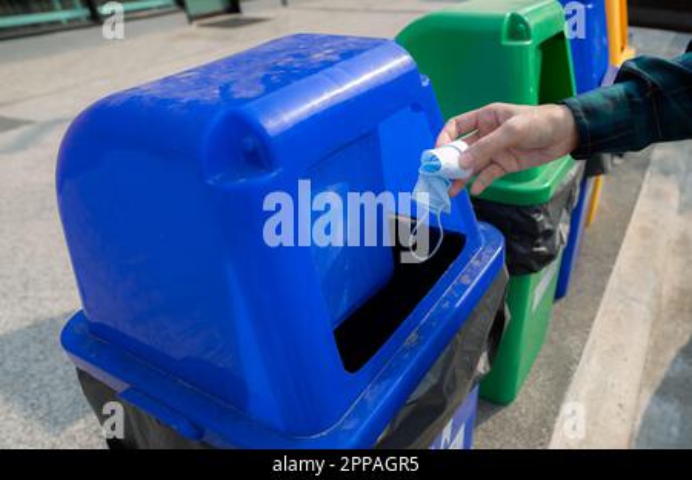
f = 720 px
Between the white face mask at [437, 186] and the green bin lid at [529, 183], which is at greater depth?
green bin lid

How long is it, the white face mask at [437, 186], in centimetres? Digits only.
15.9

